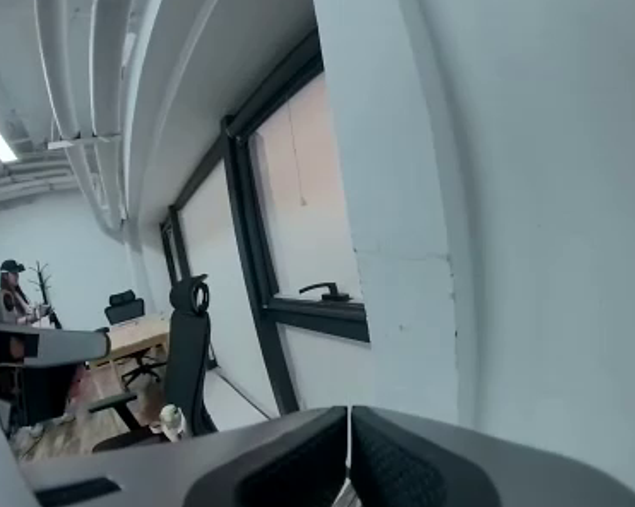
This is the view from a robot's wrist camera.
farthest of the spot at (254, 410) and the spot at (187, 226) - The spot at (187, 226).
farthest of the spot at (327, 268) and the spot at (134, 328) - The spot at (134, 328).
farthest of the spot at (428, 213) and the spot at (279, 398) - The spot at (279, 398).
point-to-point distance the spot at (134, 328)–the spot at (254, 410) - 139 cm.
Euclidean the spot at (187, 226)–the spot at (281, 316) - 170 cm.
